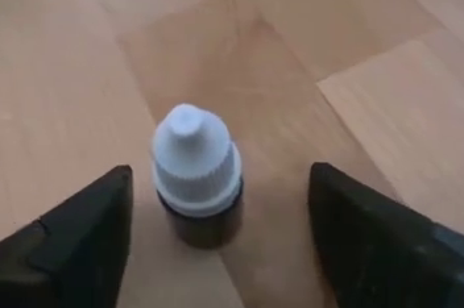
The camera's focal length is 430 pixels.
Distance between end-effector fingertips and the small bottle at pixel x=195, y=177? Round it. 3 cm
